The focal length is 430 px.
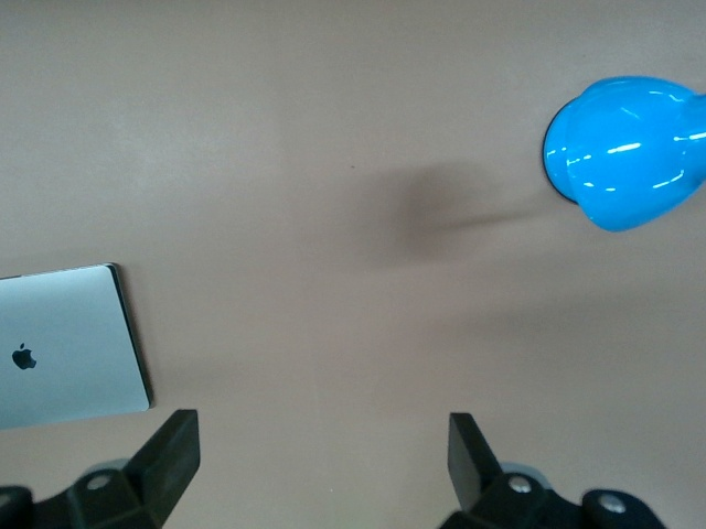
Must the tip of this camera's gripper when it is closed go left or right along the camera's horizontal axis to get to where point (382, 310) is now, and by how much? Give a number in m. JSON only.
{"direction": "right", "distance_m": 0.046}

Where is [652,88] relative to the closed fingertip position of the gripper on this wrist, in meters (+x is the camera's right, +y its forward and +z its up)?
(0.227, 0.144, 0.189)

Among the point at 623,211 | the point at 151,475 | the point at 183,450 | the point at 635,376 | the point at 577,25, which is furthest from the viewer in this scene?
the point at 635,376

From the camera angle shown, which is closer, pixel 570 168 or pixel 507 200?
pixel 570 168

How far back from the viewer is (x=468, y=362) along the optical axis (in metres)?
0.59

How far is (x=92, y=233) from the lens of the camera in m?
0.56

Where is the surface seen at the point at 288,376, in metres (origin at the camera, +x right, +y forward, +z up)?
(-0.094, 0.594, -0.153)

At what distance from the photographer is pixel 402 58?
518 mm

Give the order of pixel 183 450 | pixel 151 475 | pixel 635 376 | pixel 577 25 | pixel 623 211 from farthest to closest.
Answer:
pixel 635 376 → pixel 577 25 → pixel 623 211 → pixel 183 450 → pixel 151 475

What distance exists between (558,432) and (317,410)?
34.8 cm

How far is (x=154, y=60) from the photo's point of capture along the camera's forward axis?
1.701 ft

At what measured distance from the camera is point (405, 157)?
0.54 meters

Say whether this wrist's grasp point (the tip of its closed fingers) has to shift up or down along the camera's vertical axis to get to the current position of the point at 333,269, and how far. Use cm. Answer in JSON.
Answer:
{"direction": "up", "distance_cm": 5.6}

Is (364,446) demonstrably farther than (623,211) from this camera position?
Yes

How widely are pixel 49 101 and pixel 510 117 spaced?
1.888 ft

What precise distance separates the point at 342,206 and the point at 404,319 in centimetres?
17.2

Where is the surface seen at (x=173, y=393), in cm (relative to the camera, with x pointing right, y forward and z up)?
(-25.7, 59.9, -18.0)

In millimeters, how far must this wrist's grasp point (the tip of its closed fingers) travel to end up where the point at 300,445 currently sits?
497

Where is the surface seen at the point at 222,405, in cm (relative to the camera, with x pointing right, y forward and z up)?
(-18.9, 60.2, -19.6)

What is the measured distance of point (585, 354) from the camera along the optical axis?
58.8 cm

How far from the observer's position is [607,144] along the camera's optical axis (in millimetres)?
307

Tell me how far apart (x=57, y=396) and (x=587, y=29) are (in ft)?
2.76

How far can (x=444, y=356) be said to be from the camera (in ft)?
1.93

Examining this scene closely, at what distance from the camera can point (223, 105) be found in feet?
1.73

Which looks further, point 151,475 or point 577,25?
point 577,25

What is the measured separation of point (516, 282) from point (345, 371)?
0.858ft

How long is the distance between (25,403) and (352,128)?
588 mm
